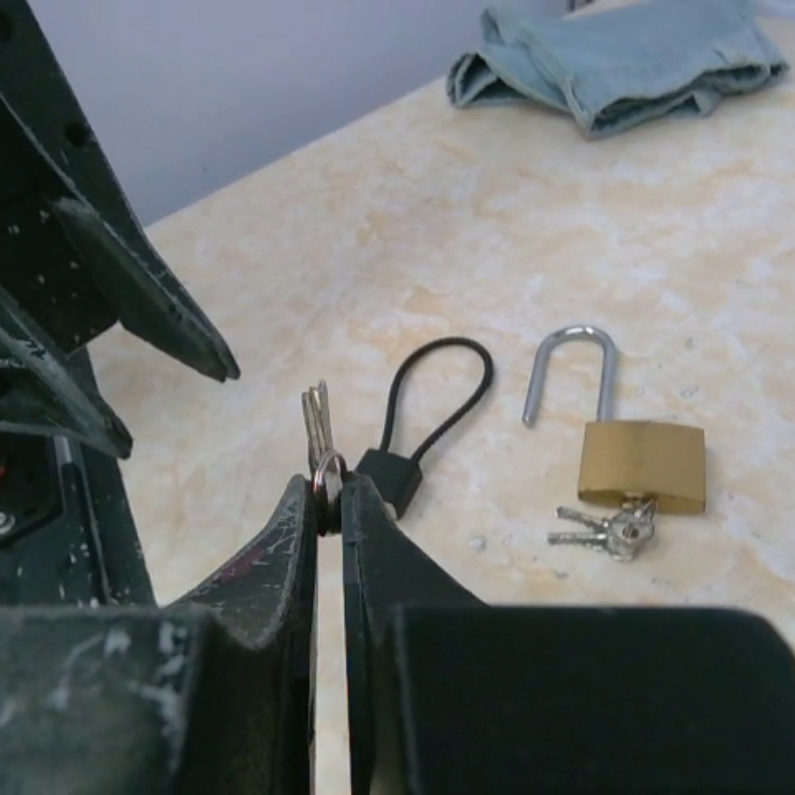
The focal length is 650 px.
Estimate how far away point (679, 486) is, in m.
0.30
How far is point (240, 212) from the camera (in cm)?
63.9
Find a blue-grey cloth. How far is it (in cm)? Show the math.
Location: (623, 67)
Endpoints: (451, 69), (785, 69)
Size in the image = 785 - 451 = 334 px
Physical size ≈ 28.2 cm
Depth = focal length * physical size / size in the image = 650 * 28.2 / 334 = 54.9 cm
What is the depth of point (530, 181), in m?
0.53
